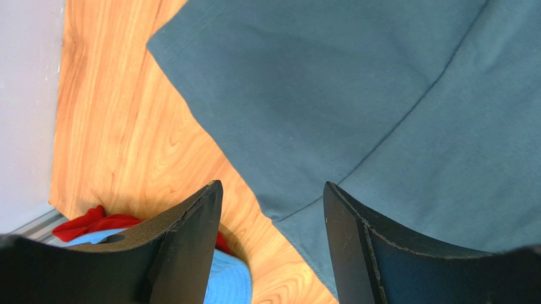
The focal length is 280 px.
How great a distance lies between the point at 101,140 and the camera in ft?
1.01

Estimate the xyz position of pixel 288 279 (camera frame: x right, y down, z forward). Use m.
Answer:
(0.015, 0.130, 0.286)

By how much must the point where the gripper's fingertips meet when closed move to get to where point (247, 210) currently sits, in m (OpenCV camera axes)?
(-0.025, 0.035, 0.119)

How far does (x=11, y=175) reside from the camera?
0.33 meters

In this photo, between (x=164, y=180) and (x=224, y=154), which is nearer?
(x=224, y=154)

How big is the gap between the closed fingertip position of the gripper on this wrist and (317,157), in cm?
7.9

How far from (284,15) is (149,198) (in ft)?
0.81

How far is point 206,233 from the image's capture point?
0.11 m

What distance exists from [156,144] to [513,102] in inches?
11.26

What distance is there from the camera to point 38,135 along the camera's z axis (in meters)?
0.32

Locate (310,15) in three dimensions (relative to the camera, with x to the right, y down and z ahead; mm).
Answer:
(23, -91, 178)

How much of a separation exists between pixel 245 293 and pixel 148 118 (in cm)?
22.2

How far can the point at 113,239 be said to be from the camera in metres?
0.07

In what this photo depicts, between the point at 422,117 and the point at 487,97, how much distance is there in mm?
35

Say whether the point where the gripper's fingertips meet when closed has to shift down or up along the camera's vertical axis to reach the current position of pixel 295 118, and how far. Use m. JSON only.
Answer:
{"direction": "up", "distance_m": 0.047}

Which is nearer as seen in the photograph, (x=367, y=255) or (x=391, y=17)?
(x=367, y=255)

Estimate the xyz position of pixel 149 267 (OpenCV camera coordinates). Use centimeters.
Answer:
(-2.9, 2.6, 6.3)

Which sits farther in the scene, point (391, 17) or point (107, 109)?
point (107, 109)

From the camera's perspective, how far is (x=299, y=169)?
22.9 cm

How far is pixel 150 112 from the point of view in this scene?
264 millimetres

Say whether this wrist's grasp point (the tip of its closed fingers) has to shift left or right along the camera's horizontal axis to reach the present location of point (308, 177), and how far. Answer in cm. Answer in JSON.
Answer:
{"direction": "right", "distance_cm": 2.9}

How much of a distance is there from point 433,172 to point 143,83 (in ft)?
0.83

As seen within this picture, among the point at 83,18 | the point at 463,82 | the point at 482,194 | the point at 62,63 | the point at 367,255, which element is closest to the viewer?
the point at 367,255

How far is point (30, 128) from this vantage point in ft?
1.00

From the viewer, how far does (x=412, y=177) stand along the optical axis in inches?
7.73

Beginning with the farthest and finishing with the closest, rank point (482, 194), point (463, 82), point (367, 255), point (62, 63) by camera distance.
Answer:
point (62, 63) → point (482, 194) → point (463, 82) → point (367, 255)

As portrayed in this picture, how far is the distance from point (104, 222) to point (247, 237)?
172mm
